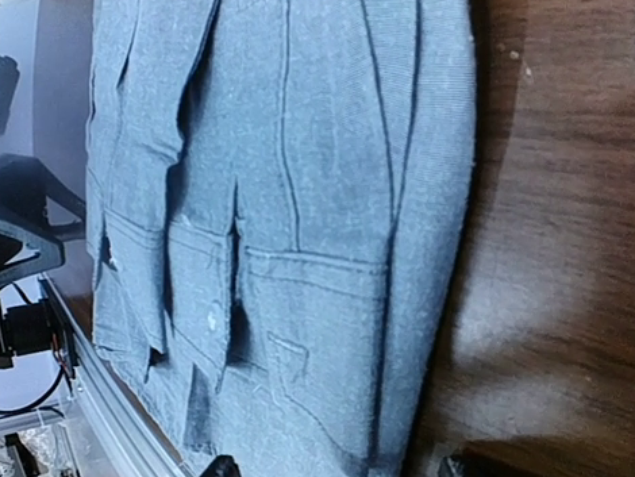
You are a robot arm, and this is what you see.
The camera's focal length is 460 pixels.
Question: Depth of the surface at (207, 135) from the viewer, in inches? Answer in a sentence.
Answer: Looking through the camera, the surface at (207, 135) is about 5.3 in away.

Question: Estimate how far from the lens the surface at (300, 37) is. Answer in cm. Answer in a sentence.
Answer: The surface at (300, 37) sits 9.7 cm from the camera.

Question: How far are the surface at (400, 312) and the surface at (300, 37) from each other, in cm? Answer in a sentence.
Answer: The distance separating the surface at (400, 312) and the surface at (300, 37) is roughly 6.4 cm.

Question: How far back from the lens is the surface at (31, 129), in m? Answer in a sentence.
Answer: The camera is separated from the surface at (31, 129) by 0.588 m.

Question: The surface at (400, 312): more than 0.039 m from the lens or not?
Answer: yes

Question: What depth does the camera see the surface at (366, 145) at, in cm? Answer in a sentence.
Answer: The estimated depth of the surface at (366, 145) from the camera is 8.6 cm.

